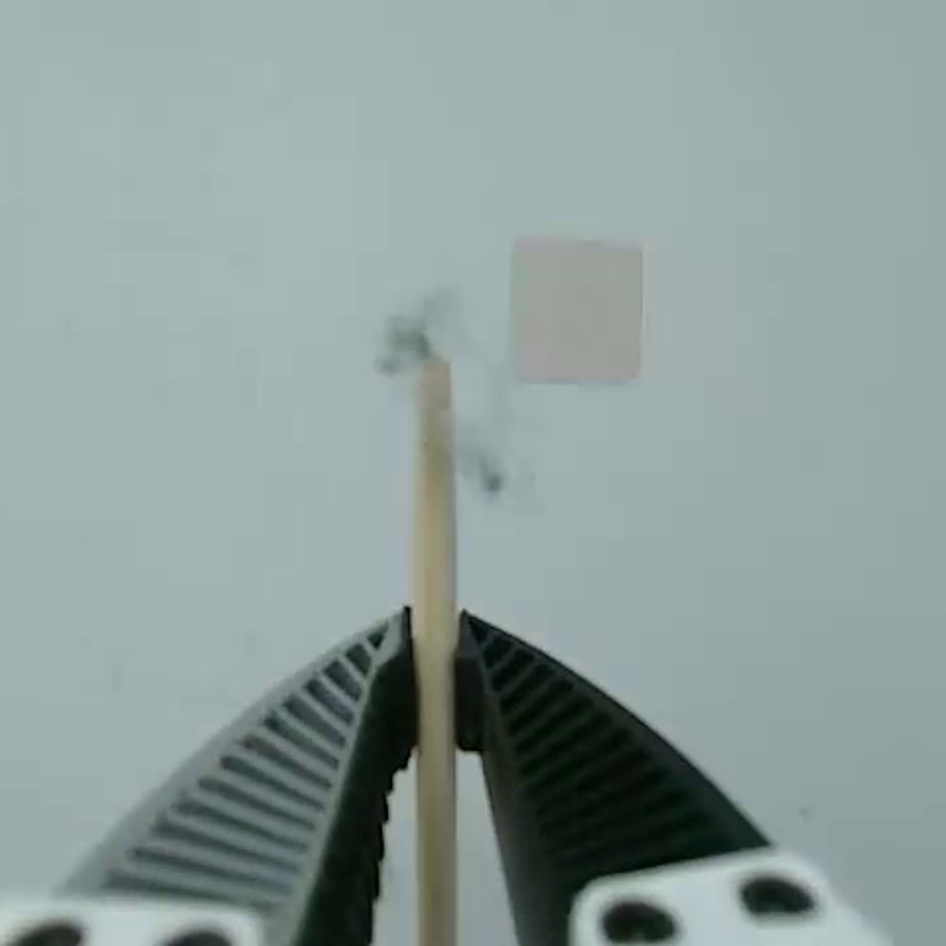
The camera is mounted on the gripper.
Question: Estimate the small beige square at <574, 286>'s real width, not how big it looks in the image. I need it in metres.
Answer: Approximately 0.053 metres.

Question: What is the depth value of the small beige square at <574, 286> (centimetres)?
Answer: I'd estimate 34.6 centimetres.

